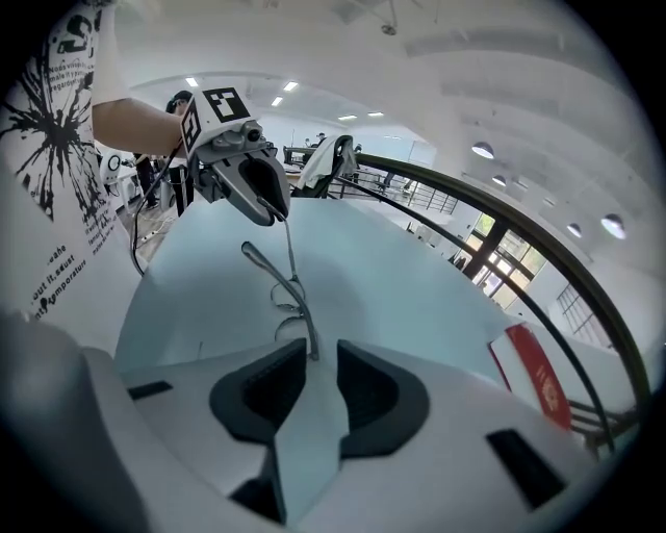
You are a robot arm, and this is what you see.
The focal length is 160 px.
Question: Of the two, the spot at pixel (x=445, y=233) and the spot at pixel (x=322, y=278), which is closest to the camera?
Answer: The spot at pixel (x=322, y=278).

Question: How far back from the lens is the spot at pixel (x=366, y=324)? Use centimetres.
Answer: 23.4 cm.

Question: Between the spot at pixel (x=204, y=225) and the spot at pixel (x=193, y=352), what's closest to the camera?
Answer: The spot at pixel (x=193, y=352).

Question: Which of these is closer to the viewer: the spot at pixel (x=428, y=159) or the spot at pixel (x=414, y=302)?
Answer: The spot at pixel (x=414, y=302).

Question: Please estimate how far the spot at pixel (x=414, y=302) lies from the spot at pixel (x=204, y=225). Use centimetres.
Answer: 55.9 cm.

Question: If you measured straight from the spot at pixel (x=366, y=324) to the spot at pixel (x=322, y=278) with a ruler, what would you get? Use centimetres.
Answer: 11.8 cm.

